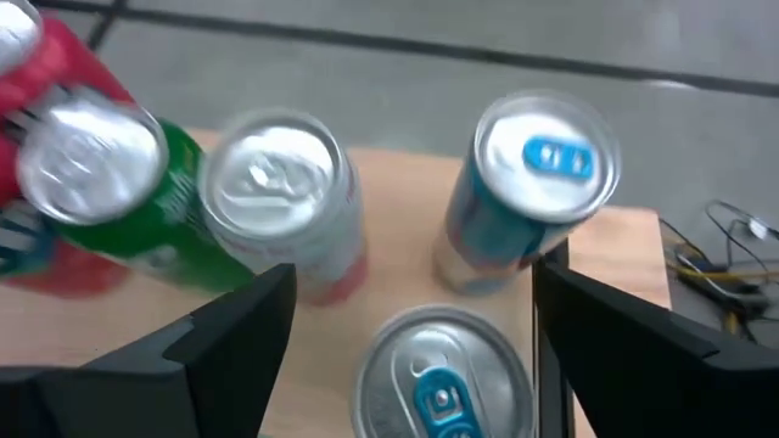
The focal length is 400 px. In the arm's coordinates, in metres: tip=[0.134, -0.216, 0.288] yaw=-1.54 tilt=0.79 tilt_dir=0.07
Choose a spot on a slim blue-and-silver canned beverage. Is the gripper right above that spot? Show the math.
Slim blue-and-silver canned beverage: at (539, 174)
Going straight down, the gripper lands at: (416, 345)
Gap right in the picture ≈ 0.041 m
Gap up in the picture ≈ 0.042 m
Picture right, in the arm's axes = (cos(yaw), sin(yaw)) = (cos(-1.54), sin(-1.54)) = (0.031, -1.000)
Picture up, in the arm's axes = (-sin(yaw), cos(yaw)) = (1.000, 0.031)
Move = gap right × picture right + gap up × picture up = 0.041 × (0.031, -1.000) + 0.042 × (1.000, 0.031) = (0.043, -0.040) m
Goal = tip + move = (0.134, -0.216) + (0.043, -0.040) = (0.177, -0.256) m
Distance to move = √(0.043² + (-0.040)²) = 0.059 m
Lined up (within 0.02 m)? 0.059 ≥ 0.02, so no
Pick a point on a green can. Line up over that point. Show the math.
Green can: at (110, 159)
Going straight down, the gripper lands at: (416, 345)
Gap right in the picture ≈ -0.116 m
Gap up in the picture ≈ 0.053 m
Picture right, in the arm's axes = (cos(yaw), sin(yaw)) = (cos(-1.54), sin(-1.54)) = (0.031, -1.000)
Picture up, in the arm's axes = (-sin(yaw), cos(yaw)) = (1.000, 0.031)
Move = gap right × picture right + gap up × picture up = -0.116 × (0.031, -1.000) + 0.053 × (1.000, 0.031) = (0.049, 0.118) m
Goal = tip + move = (0.134, -0.216) + (0.049, 0.118) = (0.183, -0.098) m
Distance to move = √(0.049² + 0.118²) = 0.128 m
Lined up already (within 0.02 m)? 0.128 ≥ 0.02, so no
